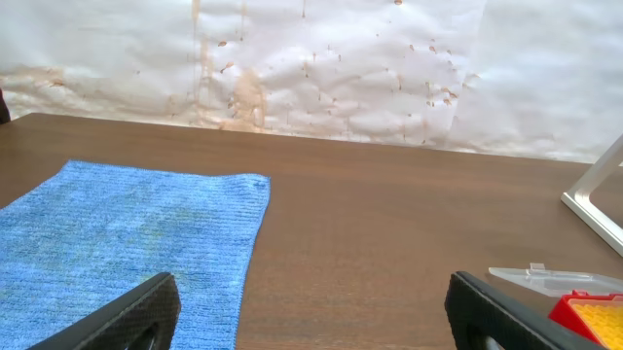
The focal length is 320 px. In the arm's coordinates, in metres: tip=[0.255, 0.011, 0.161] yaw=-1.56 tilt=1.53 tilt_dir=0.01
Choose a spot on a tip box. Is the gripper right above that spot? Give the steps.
Tip box: at (596, 316)
Where the gripper would land: below the picture
Gap right in the picture ≈ 0.232 m
Gap up in the picture ≈ 0.106 m
Picture right, in the arm's axes = (cos(yaw), sin(yaw)) = (cos(-1.56), sin(-1.56)) = (0.011, -1.000)
Picture up, in the arm's axes = (-sin(yaw), cos(yaw)) = (1.000, 0.011)
Move = gap right * picture right + gap up * picture up = 0.232 * (0.011, -1.000) + 0.106 * (1.000, 0.011) = (0.109, -0.231) m
Target = tip + move = (0.255, 0.011) + (0.109, -0.231) = (0.364, -0.220) m
Length of the move = sqrt(0.109^2 + (-0.231)^2) = 0.255 m
Lined up (within 0.02 m)? 0.255 >= 0.02, so no
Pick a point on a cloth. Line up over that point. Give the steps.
Cloth: at (128, 244)
Where the gripper would land: below the picture
Gap right in the picture ≈ -0.185 m
Gap up in the picture ≈ 0.178 m
Picture right, in the arm's axes = (cos(yaw), sin(yaw)) = (cos(-1.56), sin(-1.56)) = (0.011, -1.000)
Picture up, in the arm's axes = (-sin(yaw), cos(yaw)) = (1.000, 0.011)
Move = gap right * picture right + gap up * picture up = -0.185 * (0.011, -1.000) + 0.178 * (1.000, 0.011) = (0.176, 0.187) m
Target = tip + move = (0.255, 0.011) + (0.176, 0.187) = (0.431, 0.198) m
Length of the move = sqrt(0.176^2 + 0.187^2) = 0.257 m
Already lined up (within 0.02 m)? 0.257 >= 0.02, so no
